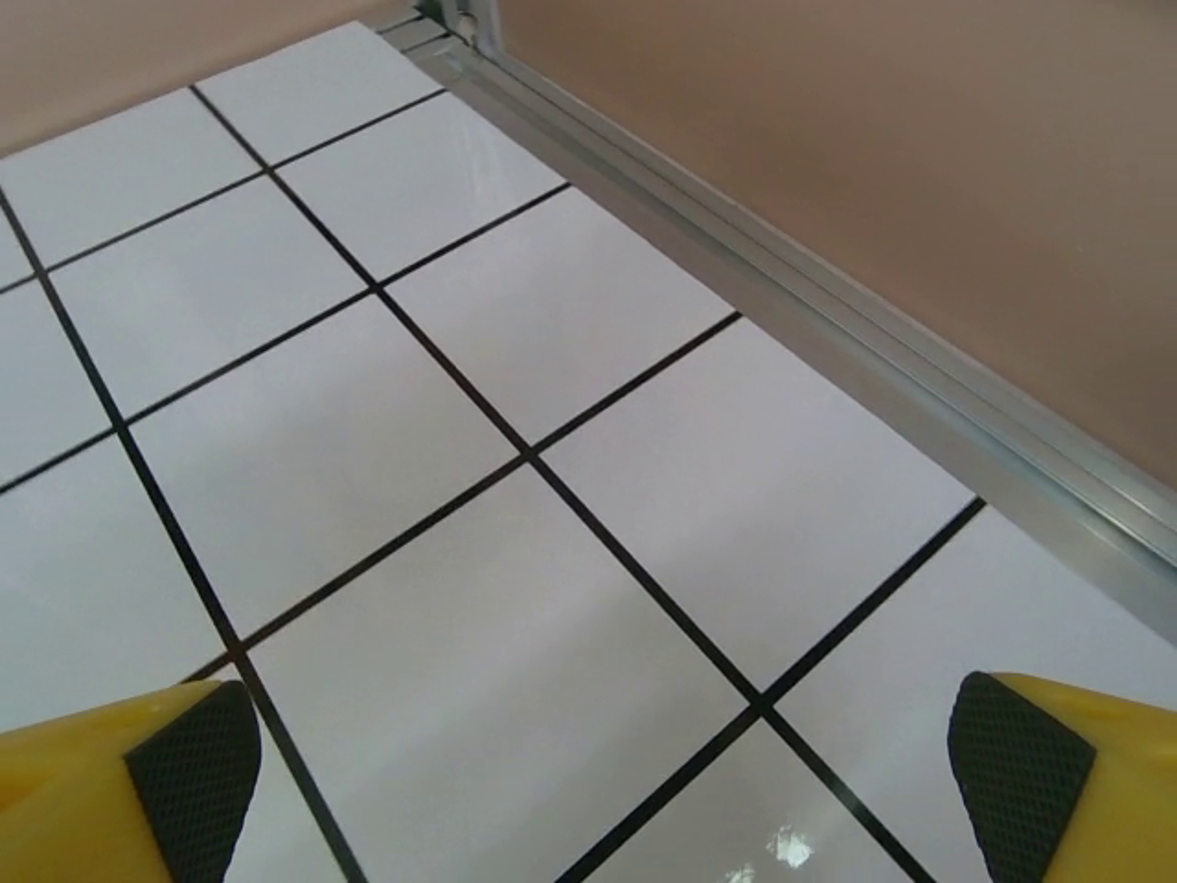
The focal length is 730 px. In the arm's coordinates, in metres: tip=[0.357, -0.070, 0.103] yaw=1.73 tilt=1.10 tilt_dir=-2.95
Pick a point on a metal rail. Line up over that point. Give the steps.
Metal rail: pixel (811, 313)
Where the gripper would land: (630, 835)
Offset right in the image ≈ 0.071 m
Offset up in the image ≈ 0.166 m
Image right, in the arm's axes = (cos(yaw), sin(yaw)) = (cos(1.73), sin(1.73)) = (-0.159, 0.987)
Image up, in the arm's axes = (-sin(yaw), cos(yaw)) = (-0.987, -0.159)
Move = offset right × image right + offset up × image up = 0.071 × (-0.159, 0.987) + 0.166 × (-0.987, -0.159) = (-0.175, 0.044) m
New position = tip + move = (0.357, -0.070) + (-0.175, 0.044) = (0.182, -0.026) m
Length of the move = √((-0.175)² + 0.044²) = 0.180 m
Lined up before moving (within 0.02 m)? 0.180 ≥ 0.02, so no
